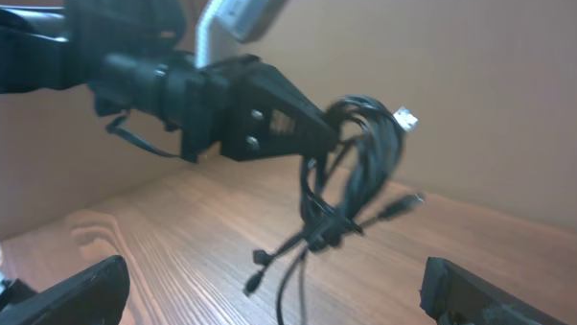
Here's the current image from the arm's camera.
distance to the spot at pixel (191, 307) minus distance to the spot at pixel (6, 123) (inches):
-7.9
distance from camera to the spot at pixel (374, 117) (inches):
7.7
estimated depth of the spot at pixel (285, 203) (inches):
30.1
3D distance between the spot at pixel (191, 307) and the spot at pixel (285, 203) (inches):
13.0
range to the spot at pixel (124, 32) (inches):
8.9
